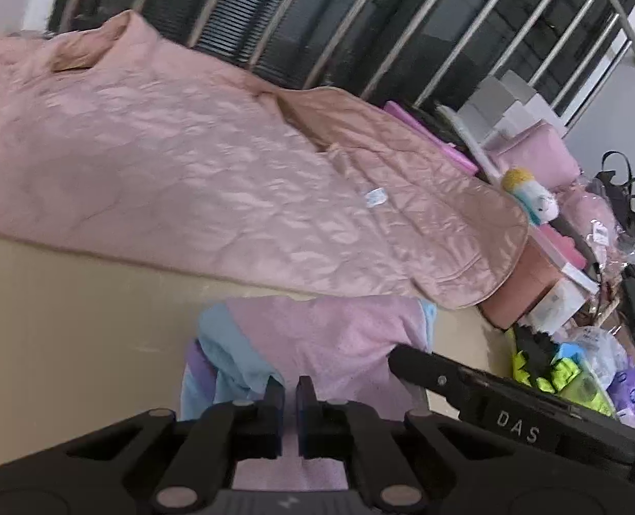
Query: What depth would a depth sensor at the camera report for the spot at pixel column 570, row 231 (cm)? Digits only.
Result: 56.1
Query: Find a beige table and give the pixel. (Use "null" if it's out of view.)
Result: column 9, row 332
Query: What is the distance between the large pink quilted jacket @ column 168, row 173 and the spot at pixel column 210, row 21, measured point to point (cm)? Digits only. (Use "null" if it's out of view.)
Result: 51.0
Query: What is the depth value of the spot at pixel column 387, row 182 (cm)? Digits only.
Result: 68.3
